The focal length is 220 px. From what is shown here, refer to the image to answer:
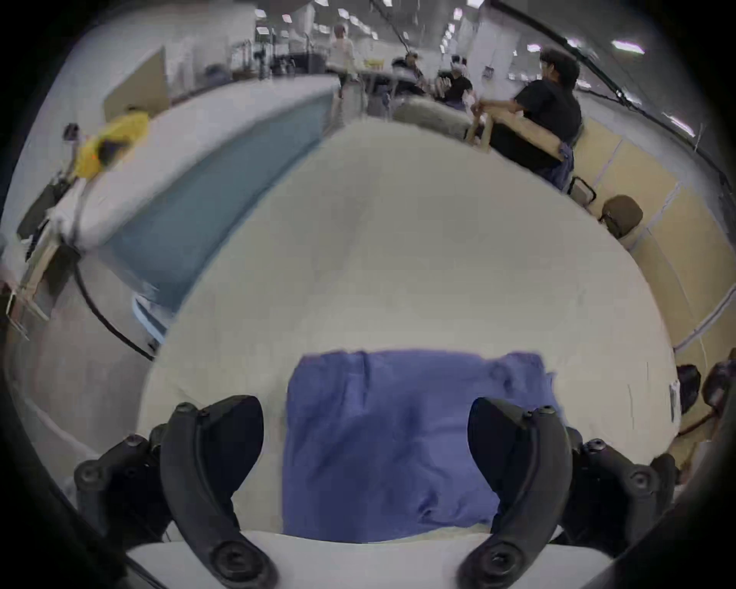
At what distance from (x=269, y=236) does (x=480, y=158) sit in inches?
30.75

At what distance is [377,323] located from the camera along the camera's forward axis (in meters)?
0.230

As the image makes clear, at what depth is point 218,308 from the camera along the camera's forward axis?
0.684ft

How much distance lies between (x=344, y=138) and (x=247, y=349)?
59.0cm

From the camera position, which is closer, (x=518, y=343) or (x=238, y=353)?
(x=238, y=353)

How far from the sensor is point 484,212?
15.53 inches

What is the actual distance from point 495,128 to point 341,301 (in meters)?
1.282

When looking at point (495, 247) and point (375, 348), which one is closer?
point (375, 348)

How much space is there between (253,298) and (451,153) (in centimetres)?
71.4

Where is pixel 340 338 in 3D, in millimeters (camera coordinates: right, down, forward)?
(-28, 43, 216)

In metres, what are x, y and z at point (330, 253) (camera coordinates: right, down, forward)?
(-0.049, -0.054, 0.271)

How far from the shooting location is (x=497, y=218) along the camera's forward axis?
0.394 metres

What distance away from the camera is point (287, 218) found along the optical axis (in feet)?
0.971

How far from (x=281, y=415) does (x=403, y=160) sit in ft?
1.817

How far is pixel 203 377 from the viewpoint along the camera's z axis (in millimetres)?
168

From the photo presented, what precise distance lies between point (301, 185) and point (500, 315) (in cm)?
38.2

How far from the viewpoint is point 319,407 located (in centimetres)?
16.5

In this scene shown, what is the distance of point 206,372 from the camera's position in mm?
171

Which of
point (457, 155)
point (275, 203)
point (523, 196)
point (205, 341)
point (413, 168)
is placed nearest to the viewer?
point (205, 341)

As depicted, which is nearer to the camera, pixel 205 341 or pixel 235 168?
pixel 205 341

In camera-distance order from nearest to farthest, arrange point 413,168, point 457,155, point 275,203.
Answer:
point 275,203 < point 413,168 < point 457,155

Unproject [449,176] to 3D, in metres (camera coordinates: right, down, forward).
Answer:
(0.198, -0.290, 0.458)

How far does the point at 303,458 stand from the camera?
0.140 metres
